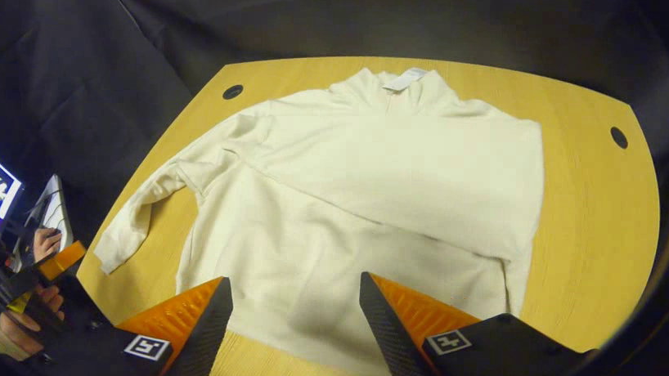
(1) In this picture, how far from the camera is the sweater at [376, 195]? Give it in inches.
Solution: 12.8 in
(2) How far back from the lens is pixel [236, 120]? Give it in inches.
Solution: 17.4 in
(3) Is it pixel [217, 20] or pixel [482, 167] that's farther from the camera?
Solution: pixel [217, 20]
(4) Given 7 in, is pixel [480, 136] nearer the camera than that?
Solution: no
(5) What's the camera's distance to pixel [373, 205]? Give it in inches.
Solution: 12.5 in
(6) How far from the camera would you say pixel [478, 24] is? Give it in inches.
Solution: 13.5 in
